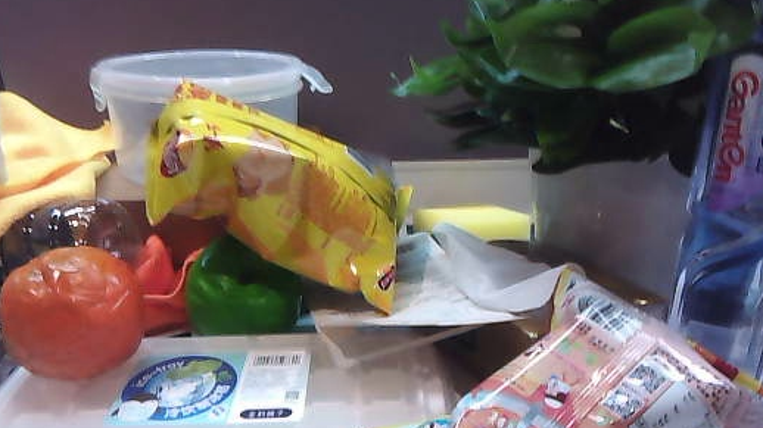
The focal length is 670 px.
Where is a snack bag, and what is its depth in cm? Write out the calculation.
Pixel: (298, 196)
Edge pixels: (150, 144), (395, 238)
Apparent size = √((395 - 150)² + (238 - 144)²) = 262 px
Real size ≈ 15.5 cm
Depth = focal length · real size / apparent size = 670 · 15.5 / 262 = 39.6 cm
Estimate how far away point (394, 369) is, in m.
0.385
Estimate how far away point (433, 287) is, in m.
0.432
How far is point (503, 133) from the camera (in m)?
0.394
